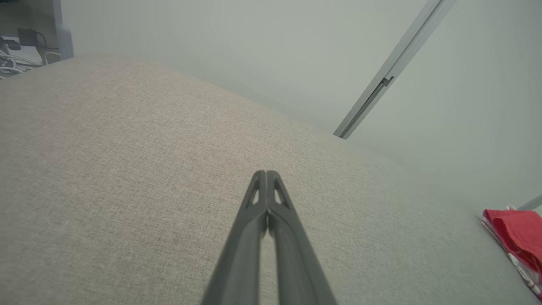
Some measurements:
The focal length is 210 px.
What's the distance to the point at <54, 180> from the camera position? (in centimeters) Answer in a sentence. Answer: Looking through the camera, the point at <54, 180> is about 16.2 centimeters away.
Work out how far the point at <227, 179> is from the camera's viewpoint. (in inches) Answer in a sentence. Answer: From the viewpoint of this photo, the point at <227, 179> is 9.2 inches away.
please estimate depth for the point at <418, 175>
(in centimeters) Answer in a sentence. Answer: The point at <418, 175> lies at roughly 51.4 centimeters from the camera.
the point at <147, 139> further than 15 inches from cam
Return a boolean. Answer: False
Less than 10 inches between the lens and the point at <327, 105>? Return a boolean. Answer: False
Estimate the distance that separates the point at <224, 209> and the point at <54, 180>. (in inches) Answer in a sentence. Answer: As the crow flies, the point at <224, 209> to the point at <54, 180> is 5.6 inches.
